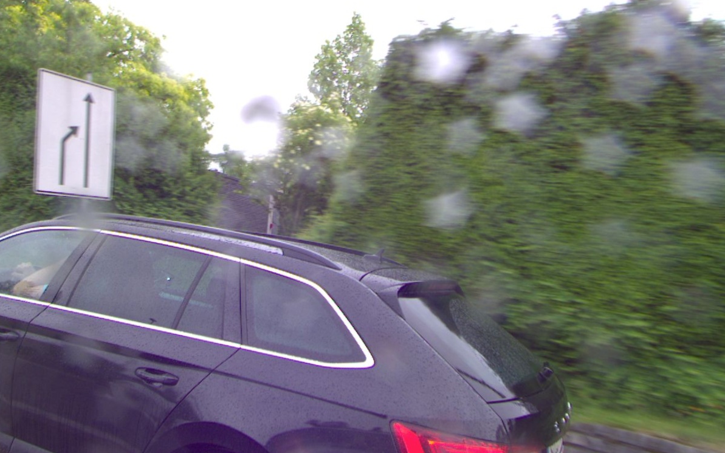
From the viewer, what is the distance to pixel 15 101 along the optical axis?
1054 centimetres

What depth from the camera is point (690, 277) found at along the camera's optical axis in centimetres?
533

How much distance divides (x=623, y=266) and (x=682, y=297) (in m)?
0.48

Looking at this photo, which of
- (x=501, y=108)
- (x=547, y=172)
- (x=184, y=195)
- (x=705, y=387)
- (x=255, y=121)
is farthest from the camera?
(x=255, y=121)

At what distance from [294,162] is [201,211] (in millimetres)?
3076

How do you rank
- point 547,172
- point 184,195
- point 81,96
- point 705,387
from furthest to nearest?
point 184,195
point 81,96
point 547,172
point 705,387

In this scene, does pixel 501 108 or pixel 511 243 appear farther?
pixel 501 108

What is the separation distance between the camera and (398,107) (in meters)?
6.70

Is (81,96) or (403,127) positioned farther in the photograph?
(81,96)

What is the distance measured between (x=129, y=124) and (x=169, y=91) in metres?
7.63

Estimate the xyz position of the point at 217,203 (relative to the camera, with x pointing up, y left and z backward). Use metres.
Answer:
(0.48, 3.06, -12.31)

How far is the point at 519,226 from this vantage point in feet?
19.3

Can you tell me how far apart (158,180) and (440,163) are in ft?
21.6

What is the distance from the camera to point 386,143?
6.56m

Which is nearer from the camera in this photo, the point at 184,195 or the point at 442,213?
the point at 442,213

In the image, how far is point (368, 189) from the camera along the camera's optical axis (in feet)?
21.2

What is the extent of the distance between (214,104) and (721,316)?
18.3m

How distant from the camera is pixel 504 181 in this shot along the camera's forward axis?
5990mm

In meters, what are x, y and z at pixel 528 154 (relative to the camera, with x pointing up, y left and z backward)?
(0.67, -1.58, -6.09)

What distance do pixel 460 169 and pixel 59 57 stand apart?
8.36 meters

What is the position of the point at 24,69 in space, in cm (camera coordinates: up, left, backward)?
(285, 636, -1056)

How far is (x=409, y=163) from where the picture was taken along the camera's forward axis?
20.8 feet

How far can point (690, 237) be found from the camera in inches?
212
